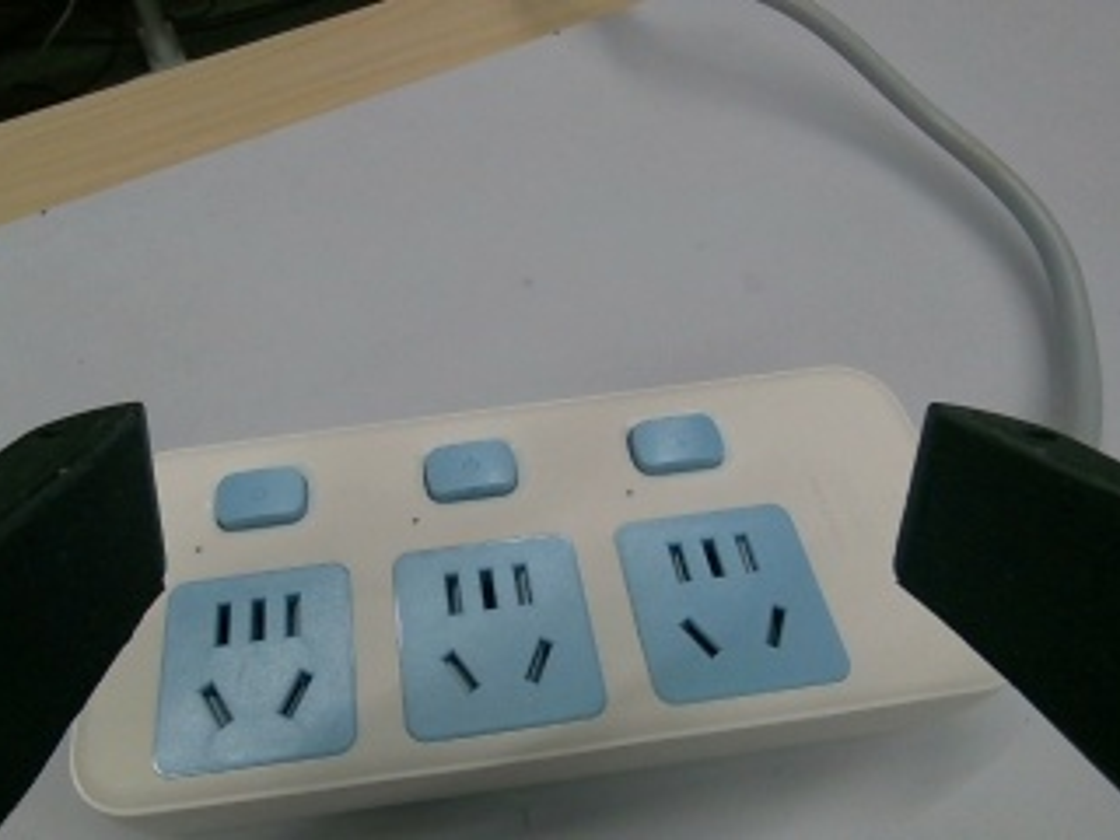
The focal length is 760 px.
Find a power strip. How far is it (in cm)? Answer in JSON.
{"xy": [561, 589], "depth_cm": 13.8}
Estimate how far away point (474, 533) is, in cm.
14.6
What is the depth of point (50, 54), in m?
1.441
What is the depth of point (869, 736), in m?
0.149
